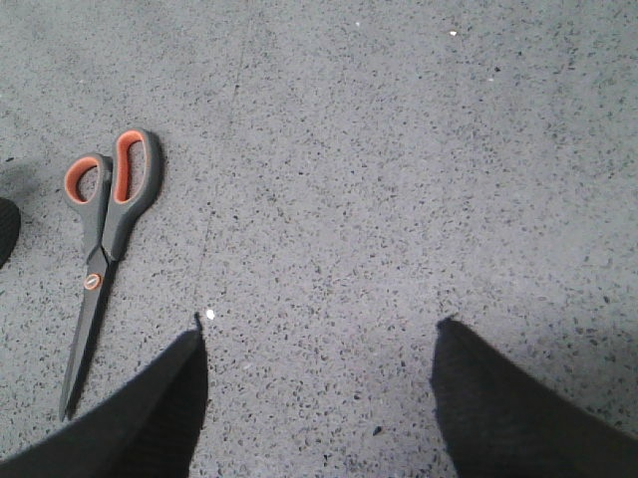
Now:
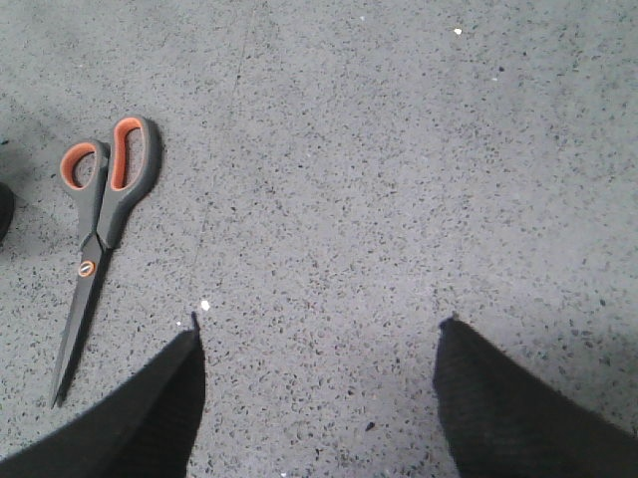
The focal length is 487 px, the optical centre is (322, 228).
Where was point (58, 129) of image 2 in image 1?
[61, 145]
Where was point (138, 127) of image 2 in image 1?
[139, 140]
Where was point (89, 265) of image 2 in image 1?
[95, 278]
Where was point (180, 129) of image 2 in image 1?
[181, 141]
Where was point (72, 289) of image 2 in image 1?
[79, 302]
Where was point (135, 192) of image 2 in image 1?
[138, 204]
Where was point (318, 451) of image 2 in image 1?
[326, 457]
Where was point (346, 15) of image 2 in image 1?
[341, 21]
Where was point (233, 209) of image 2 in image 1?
[236, 218]
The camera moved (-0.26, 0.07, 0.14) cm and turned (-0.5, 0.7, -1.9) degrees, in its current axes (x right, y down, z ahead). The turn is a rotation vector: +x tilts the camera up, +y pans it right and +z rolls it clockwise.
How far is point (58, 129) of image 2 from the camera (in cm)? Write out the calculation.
Same point in image 1: (61, 145)
Lens distortion: small
With the camera's turn undone = (61, 145) rotated by (0.5, -0.7, 1.9) degrees = (56, 131)
Disparity in x = 56 − 58 = -2 px, too small to triangulate
Depth ≈ 39.2 cm
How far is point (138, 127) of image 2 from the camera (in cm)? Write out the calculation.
Same point in image 1: (139, 140)
Lens distortion: small
With the camera's turn undone = (139, 140) rotated by (0.5, -0.7, 1.9) degrees = (135, 129)
Disparity in x = 135 − 138 = -3 px, too small to triangulate
Depth ≈ 36.4 cm
